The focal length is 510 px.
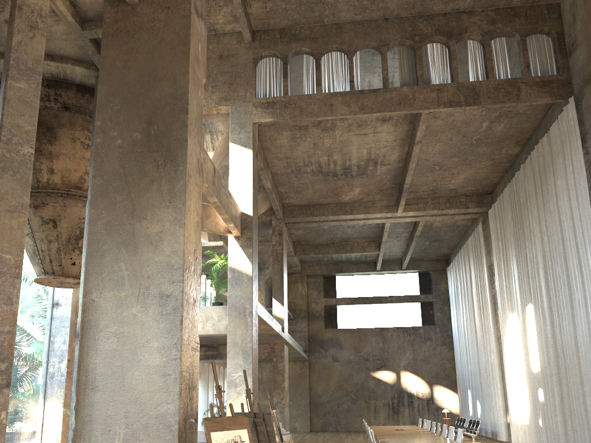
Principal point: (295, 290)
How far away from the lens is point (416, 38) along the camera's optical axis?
13.2 meters

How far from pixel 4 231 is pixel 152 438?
2.43m

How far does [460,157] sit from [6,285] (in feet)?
49.1

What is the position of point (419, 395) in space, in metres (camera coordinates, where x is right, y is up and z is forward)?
(6.70, -5.74, 27.45)

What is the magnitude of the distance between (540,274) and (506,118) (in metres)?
4.54

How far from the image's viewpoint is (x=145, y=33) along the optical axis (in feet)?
19.5

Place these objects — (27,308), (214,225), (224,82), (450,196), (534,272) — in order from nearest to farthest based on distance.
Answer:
(214,225), (224,82), (534,272), (450,196), (27,308)

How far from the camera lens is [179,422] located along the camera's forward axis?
16.2ft

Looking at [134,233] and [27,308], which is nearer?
[134,233]

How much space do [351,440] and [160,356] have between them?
17.7 m

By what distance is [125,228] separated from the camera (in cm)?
544

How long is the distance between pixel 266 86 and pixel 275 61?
2.56 ft

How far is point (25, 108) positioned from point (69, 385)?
29.1 feet

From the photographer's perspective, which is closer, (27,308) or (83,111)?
(83,111)

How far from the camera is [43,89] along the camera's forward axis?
7.43m

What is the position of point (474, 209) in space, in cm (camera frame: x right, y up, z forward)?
(695, 312, 1968)

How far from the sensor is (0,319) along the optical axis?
4.67 meters

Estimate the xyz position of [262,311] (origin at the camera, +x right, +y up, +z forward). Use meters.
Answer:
(-0.97, -0.63, 15.15)

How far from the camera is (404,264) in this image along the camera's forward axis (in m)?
27.6

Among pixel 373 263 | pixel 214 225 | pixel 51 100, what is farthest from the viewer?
pixel 373 263

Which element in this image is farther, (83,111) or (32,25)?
(83,111)

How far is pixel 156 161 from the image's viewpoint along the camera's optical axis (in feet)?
18.3

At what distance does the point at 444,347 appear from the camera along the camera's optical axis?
27837 millimetres
